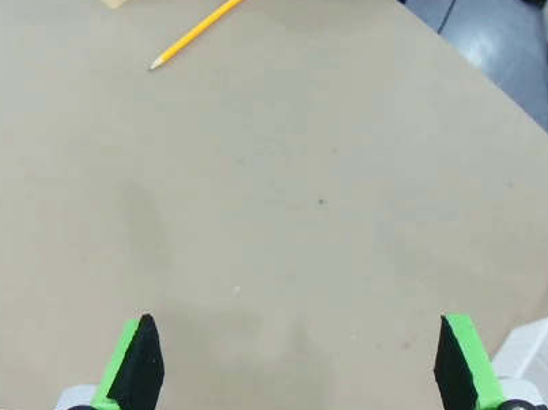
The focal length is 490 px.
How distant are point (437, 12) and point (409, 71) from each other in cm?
132.6

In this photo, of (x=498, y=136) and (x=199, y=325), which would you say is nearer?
(x=199, y=325)

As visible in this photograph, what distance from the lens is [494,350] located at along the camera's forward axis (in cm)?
43.2

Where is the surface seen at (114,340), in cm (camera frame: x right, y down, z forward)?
(-13.5, 11.4, 39.3)

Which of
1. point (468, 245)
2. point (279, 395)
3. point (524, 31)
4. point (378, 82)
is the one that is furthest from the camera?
point (524, 31)

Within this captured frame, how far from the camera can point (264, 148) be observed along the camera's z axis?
457 millimetres

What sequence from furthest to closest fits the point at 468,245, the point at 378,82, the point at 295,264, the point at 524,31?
the point at 524,31, the point at 378,82, the point at 468,245, the point at 295,264

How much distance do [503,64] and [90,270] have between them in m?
1.677

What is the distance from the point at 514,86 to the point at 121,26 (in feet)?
5.097

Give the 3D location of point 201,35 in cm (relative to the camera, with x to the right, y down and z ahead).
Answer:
(-7.5, -17.2, 48.1)

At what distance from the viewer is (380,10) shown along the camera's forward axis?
20.56 inches

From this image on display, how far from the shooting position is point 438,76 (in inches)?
20.02

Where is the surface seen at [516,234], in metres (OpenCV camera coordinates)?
(0.250, 0.032, 0.470)

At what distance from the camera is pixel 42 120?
0.434 metres

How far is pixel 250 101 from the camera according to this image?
1.536 ft

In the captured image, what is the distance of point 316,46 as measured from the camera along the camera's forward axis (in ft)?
1.627

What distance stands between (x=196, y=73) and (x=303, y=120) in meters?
0.115

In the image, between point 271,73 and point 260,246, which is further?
point 271,73

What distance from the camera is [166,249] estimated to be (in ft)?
1.376

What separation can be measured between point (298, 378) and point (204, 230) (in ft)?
0.497

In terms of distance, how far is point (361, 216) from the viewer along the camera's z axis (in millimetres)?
452

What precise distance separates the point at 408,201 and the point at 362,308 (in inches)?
4.48

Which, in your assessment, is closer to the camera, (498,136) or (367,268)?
(367,268)
